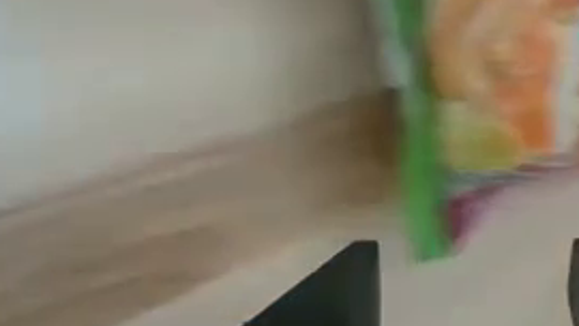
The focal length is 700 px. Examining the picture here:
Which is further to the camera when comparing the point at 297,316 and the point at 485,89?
the point at 485,89

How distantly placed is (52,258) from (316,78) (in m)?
0.068

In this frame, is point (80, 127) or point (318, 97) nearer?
point (80, 127)

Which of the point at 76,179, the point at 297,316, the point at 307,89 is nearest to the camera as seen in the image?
the point at 297,316

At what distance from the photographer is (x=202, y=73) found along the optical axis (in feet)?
0.510

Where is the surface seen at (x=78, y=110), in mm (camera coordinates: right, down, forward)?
(-40, -10, 144)

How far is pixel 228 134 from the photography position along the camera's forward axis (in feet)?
0.516

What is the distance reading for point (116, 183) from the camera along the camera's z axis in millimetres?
146

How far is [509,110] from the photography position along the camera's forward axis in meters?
0.146

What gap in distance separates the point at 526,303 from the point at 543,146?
0.063 m

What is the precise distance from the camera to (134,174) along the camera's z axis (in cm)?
14.8

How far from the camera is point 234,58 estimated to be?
159mm

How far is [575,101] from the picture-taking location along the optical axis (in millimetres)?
151

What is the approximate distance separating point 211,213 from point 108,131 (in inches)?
1.05

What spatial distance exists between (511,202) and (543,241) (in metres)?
0.017

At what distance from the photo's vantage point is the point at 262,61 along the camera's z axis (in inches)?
6.36

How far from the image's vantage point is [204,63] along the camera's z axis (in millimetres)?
156

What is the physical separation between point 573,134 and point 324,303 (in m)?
0.097

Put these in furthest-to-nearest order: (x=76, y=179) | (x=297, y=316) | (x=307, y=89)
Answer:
(x=307, y=89)
(x=76, y=179)
(x=297, y=316)

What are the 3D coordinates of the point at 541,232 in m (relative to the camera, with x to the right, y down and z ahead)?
(0.074, 0.021, 0.197)

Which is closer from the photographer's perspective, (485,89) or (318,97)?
(485,89)

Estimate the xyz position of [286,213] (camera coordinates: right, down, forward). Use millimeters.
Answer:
(0, 11, 162)

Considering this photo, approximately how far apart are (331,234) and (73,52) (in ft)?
0.223
